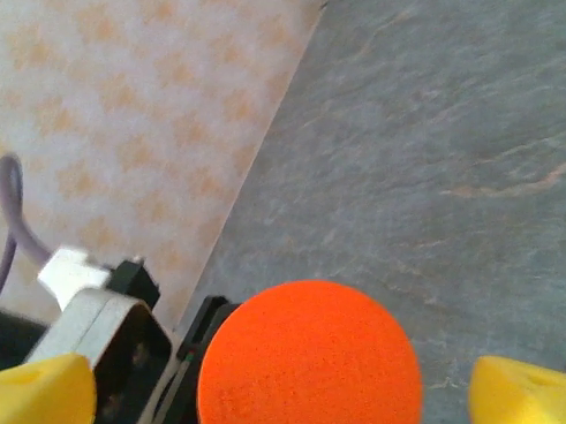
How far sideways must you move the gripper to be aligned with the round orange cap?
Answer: Right: 0.6 cm
